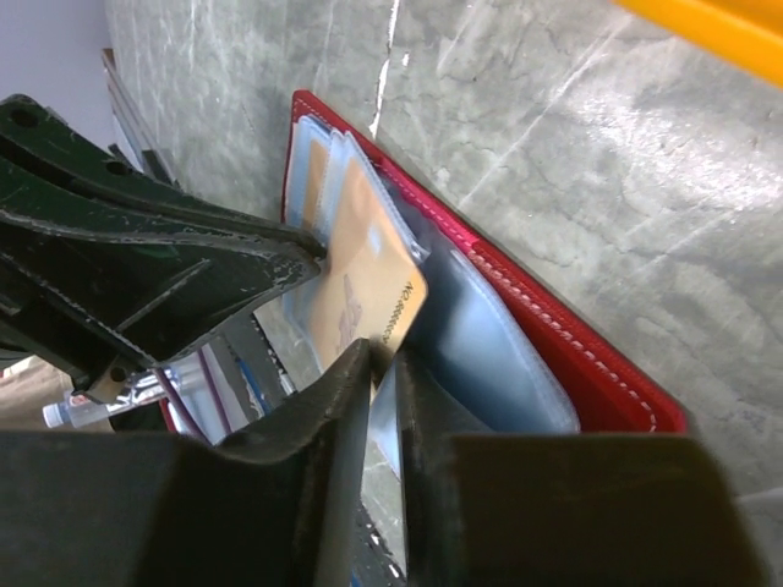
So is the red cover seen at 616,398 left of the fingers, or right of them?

The answer is right.

